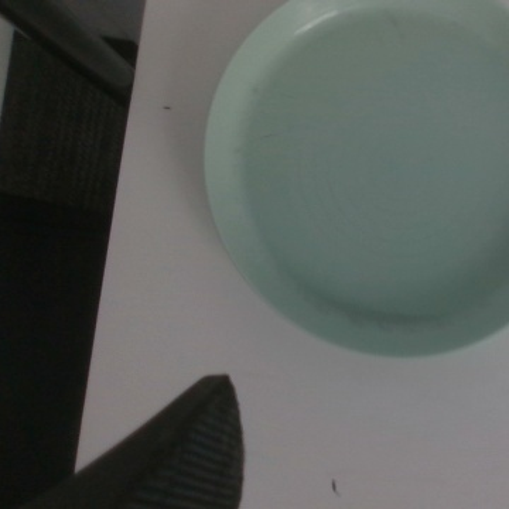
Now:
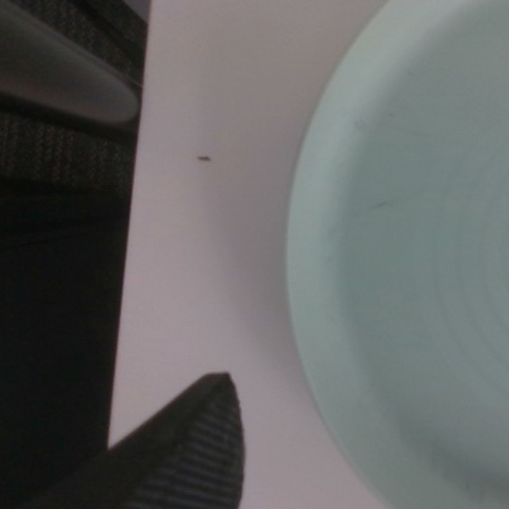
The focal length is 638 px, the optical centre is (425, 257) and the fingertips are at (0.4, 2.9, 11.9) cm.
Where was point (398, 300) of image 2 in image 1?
[278, 194]
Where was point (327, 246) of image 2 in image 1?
[234, 158]
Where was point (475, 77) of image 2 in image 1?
[325, 66]
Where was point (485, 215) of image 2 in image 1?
[330, 145]
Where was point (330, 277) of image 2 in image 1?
[235, 177]
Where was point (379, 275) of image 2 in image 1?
[267, 179]
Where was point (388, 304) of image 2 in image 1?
[272, 197]
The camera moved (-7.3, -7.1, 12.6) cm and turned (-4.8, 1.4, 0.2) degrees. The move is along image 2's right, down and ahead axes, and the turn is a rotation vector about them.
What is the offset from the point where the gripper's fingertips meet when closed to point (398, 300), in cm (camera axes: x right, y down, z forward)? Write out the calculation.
Match in image 1: (278, 194)
Lens distortion: small
Corrected for the turn = (278, 194) rotated by (4.8, -1.4, -0.2) degrees = (259, 139)
Parallax in y = 139 − 300 = -161 px
Pixels from centre = 139 − 257 = -118 px
Depth = (focal length × move down − pixels from centre × move ahead) / parallax = (638 × (-7.1) − (-118) × 12.6) / (-161) = (-4529.8 − (-1486.8)) / (-161) = -3043 / (-161) = 18.9 cm
Right of the camera = (x − centre x) × depth / focal length = (398 − 425) × 18.9 / 638 = -0.8 cm
Down from the camera = (y − centre y) × depth / focal length = (300 − 257) × 18.9 / 638 = 1.3 cm
From the fingertips = (right, down, depth) − fingertips = (-0.8, 1.3, 18.9) − (0.4, 2.9, 11.9) = (-1.2, -1.6, 7.0) cm
Between the fingers? no
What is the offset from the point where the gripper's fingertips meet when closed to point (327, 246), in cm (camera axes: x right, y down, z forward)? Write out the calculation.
Match in image 1: (234, 158)
Lens distortion: small
Corrected for the turn = (234, 158) rotated by (4.8, -1.4, -0.2) degrees = (213, 102)
Parallax in y = 102 − 246 = -144 px
Pixels from centre = 102 − 257 = -155 px
Depth = (focal length × move down − pixels from centre × move ahead) / parallax = (638 × (-7.1) − (-155) × 12.6) / (-144) = (-4529.8 − (-1953)) / (-144) = -2576.8 / (-144) = 17.9 cm
Right of the camera = (x − centre x) × depth / focal length = (327 − 425) × 17.9 / 638 = -2.7 cm
Down from the camera = (y − centre y) × depth / focal length = (246 − 257) × 17.9 / 638 = -0.3 cm
From the fingertips = (right, down, depth) − fingertips = (-2.7, -0.3, 17.9) − (0.4, 2.9, 11.9) = (-3.1, -3.2, 6.0) cm
Between the fingers? no
